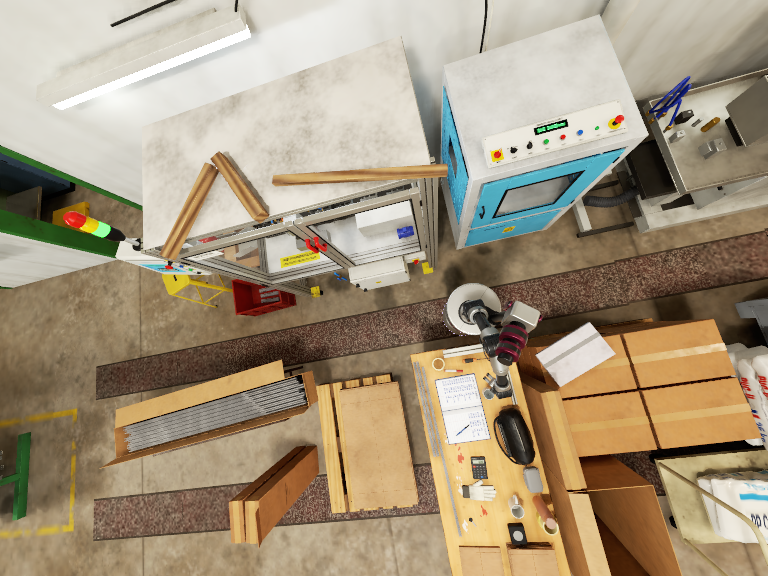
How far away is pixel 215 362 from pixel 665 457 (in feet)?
14.704

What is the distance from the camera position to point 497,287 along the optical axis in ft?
9.369

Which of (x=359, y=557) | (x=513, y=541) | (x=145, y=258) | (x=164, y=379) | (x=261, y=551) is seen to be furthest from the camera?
(x=164, y=379)

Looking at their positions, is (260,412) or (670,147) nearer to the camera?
(670,147)

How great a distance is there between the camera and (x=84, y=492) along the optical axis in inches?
133.49

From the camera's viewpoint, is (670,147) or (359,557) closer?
(670,147)

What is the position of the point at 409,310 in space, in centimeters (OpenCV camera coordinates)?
(27.6, 24.3, 298.9)

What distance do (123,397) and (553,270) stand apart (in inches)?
208.28

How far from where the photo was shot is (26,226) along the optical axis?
2.931 metres

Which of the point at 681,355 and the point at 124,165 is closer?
the point at 681,355

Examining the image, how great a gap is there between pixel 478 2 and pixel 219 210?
1.829 m

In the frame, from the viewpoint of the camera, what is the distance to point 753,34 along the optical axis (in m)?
2.088

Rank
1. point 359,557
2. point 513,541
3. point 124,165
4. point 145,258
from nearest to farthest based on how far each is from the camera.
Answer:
point 145,258
point 513,541
point 124,165
point 359,557

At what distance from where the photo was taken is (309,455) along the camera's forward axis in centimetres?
276.3

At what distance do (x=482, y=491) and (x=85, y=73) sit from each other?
11.228ft

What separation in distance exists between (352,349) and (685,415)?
263.0 centimetres

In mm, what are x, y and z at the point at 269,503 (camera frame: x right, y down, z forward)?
(-865, 1629, 2087)

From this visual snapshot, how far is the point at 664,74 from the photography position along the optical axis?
2319 millimetres

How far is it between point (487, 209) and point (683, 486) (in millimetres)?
2681

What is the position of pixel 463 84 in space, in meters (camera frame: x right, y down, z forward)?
(0.480, -1.228, 1.666)

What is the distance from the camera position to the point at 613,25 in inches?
66.36

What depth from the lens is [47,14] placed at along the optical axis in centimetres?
129.2

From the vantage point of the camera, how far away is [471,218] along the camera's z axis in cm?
230.6
